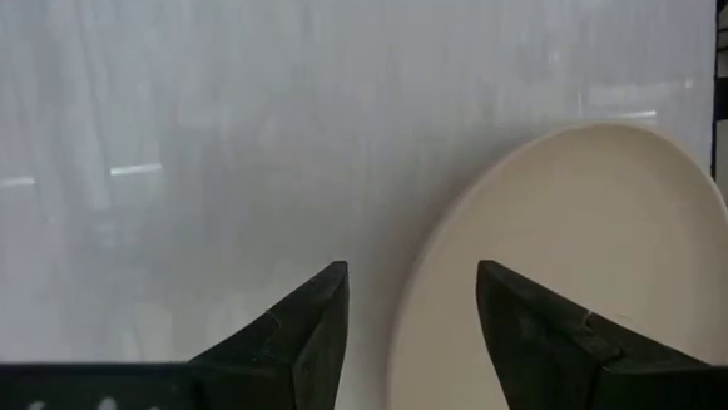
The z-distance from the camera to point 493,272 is 92 millimeters.
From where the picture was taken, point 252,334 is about 66 millimeters away.
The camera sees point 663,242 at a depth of 228 millimeters.
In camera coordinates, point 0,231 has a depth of 128 millimeters.
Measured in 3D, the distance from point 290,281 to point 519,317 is 104 millimeters.
